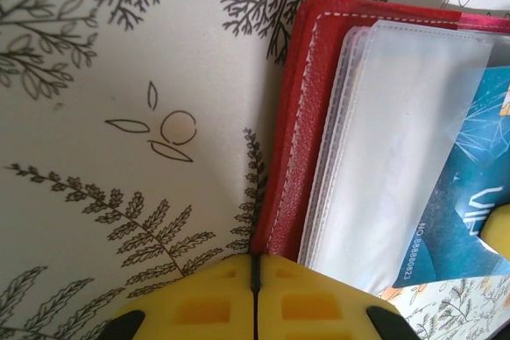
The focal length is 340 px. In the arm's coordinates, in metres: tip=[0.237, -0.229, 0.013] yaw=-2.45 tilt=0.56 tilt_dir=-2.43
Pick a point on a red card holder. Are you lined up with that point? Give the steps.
Red card holder: at (326, 17)
Going straight down, the gripper lands at: (251, 266)
Gap right in the image ≈ 0.012 m
Gap up in the image ≈ 0.066 m
Image right, in the arm's axes = (cos(yaw), sin(yaw)) = (cos(-2.45), sin(-2.45)) = (-0.770, -0.638)
Image up, in the arm's axes = (-sin(yaw), cos(yaw)) = (0.638, -0.770)
Move = gap right · image right + gap up · image up = 0.012 · (-0.770, -0.638) + 0.066 · (0.638, -0.770) = (0.033, -0.058) m
New position = tip + move = (0.237, -0.229) + (0.033, -0.058) = (0.270, -0.287) m
Length of the move = √(0.033² + (-0.058)²) = 0.067 m
Lined up (within 0.02 m)? 0.067 ≥ 0.02, so no
